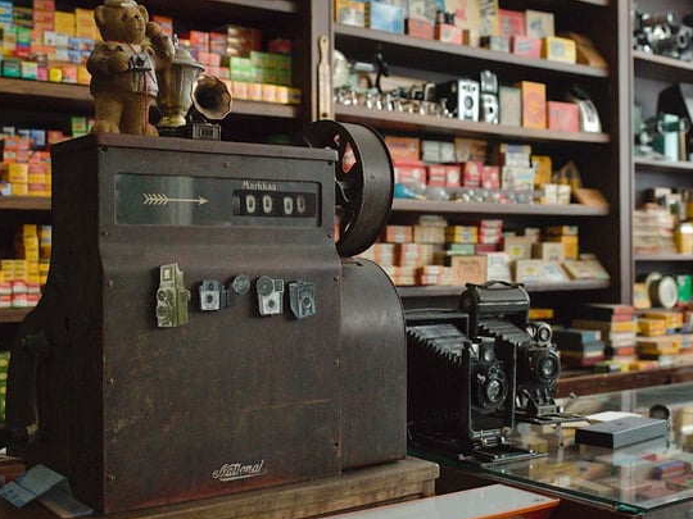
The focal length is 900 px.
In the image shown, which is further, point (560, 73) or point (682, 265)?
point (682, 265)

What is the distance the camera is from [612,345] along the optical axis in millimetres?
4455

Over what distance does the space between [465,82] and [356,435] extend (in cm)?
297

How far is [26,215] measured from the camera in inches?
129

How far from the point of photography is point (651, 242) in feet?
16.4

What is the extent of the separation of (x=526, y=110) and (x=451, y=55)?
0.49 meters

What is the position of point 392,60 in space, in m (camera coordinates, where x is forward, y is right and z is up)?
(4.32, 0.22, 0.95)

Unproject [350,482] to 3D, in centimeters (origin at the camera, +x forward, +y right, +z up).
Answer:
(142, 1, -35)

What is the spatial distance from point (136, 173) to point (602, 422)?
132 centimetres

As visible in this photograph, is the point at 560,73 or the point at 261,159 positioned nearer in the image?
the point at 261,159

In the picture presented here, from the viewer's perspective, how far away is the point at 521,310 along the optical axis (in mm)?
2231

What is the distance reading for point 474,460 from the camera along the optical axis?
1802mm

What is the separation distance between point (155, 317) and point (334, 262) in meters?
0.33

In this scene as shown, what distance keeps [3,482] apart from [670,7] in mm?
5410

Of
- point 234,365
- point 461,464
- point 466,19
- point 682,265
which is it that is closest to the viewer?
point 234,365

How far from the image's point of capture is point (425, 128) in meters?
4.20

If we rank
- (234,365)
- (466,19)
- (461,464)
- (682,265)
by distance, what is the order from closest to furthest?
(234,365)
(461,464)
(466,19)
(682,265)

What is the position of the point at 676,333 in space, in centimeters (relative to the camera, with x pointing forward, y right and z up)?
(496, 179, -40)

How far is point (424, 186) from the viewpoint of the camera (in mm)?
4061

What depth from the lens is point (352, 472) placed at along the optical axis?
1.48 metres

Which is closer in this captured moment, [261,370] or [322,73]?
[261,370]

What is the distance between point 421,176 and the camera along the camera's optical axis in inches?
160

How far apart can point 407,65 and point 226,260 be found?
3.29m
